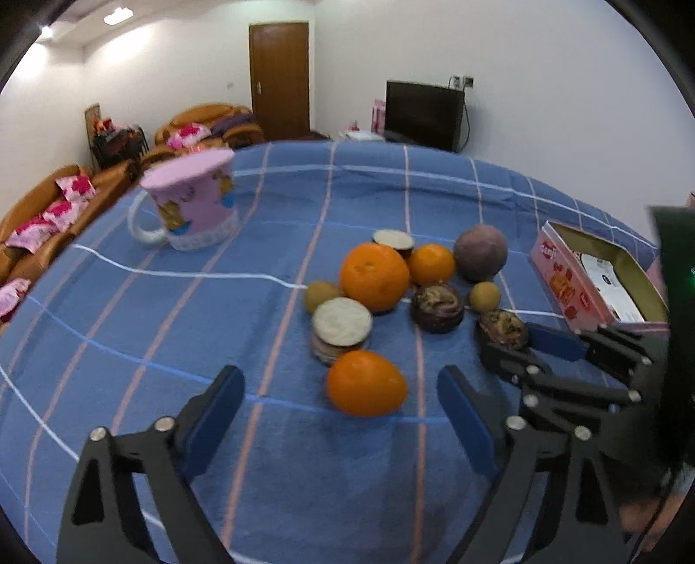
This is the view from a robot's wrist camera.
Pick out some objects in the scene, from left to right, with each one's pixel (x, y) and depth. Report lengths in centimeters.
1. pink floral pillow: [190, 135]; 235.4 cm
2. pink cup: [192, 194]; 20.0 cm
3. brown leather sofa: [207, 115]; 260.9 cm
4. small green fruit: [318, 292]; 16.9 cm
5. orange fruit: [360, 383]; 11.6 cm
6. orange fruit: [375, 276]; 16.5 cm
7. pink box: [378, 126]; 190.6 cm
8. orange fruit: [429, 263]; 18.7 cm
9. black television: [430, 116]; 130.5 cm
10. small green fruit: [484, 296]; 17.5 cm

